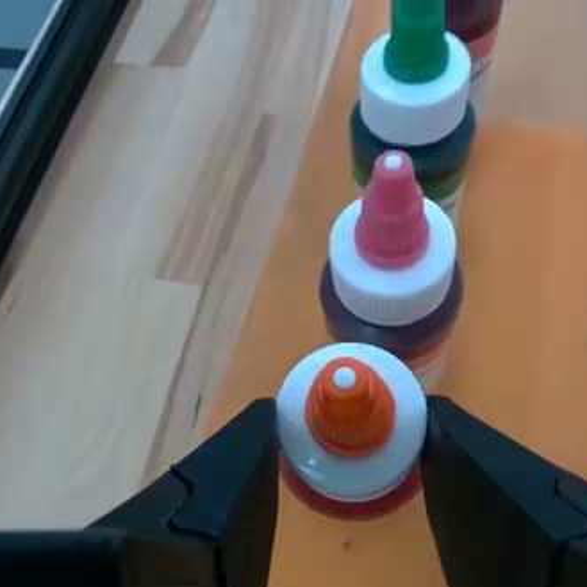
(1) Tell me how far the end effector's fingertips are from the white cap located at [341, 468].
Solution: 1.4 centimetres
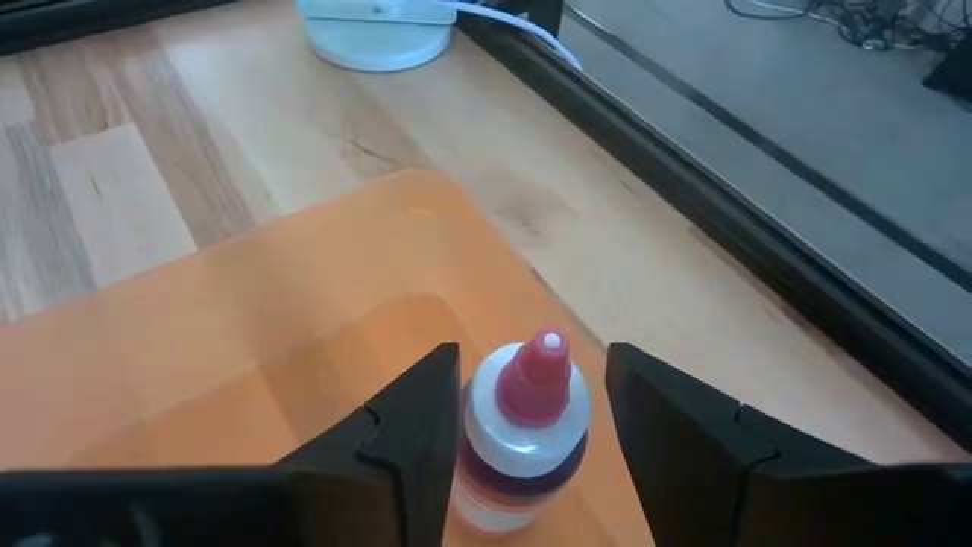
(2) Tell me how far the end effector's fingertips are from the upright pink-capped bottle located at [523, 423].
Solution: 1.4 centimetres
